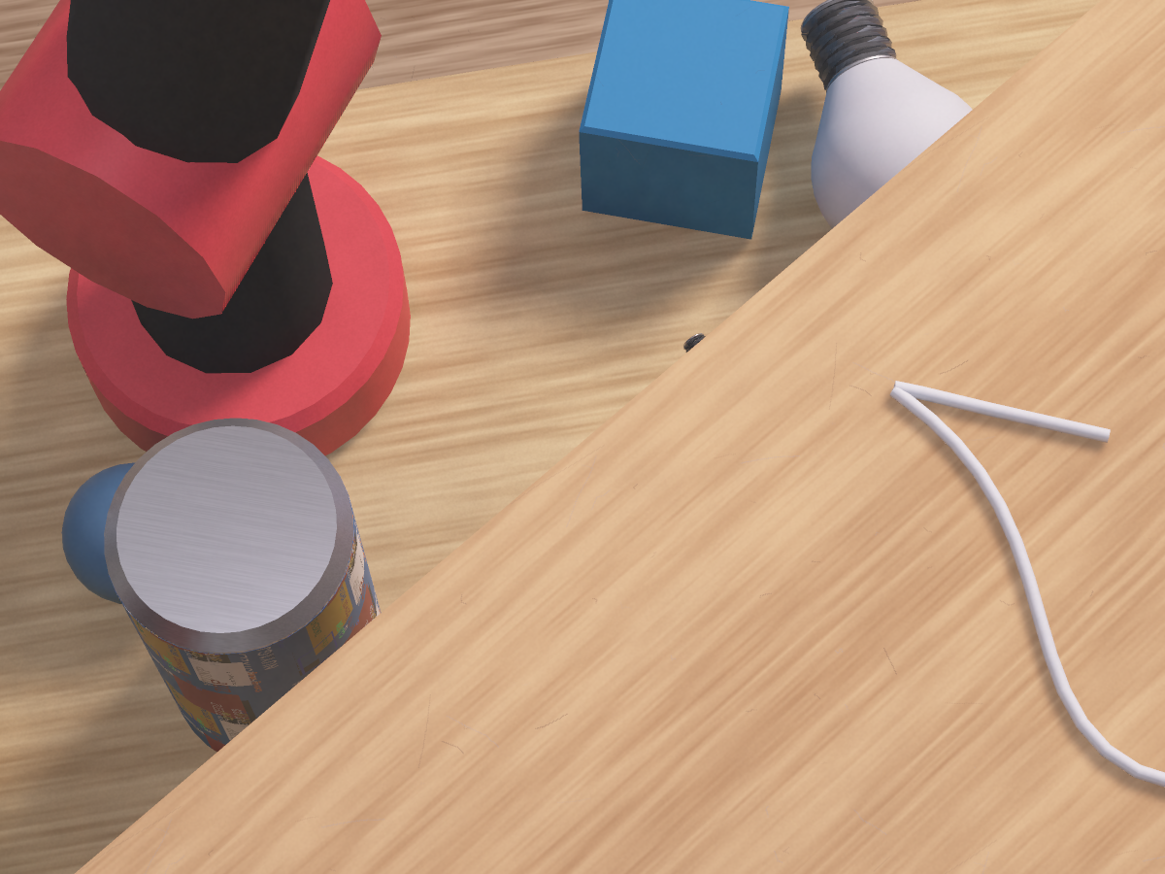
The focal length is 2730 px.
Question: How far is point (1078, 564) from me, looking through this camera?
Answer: about 628 mm

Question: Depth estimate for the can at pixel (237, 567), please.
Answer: about 711 mm

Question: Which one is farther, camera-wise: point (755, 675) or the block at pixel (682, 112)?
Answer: the block at pixel (682, 112)

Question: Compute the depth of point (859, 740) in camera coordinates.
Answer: about 613 mm

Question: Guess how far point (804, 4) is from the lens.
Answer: about 1864 mm

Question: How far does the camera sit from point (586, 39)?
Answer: about 1857 mm

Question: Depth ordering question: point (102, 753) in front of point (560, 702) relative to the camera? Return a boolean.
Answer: false

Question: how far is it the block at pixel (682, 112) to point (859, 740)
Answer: about 280 mm

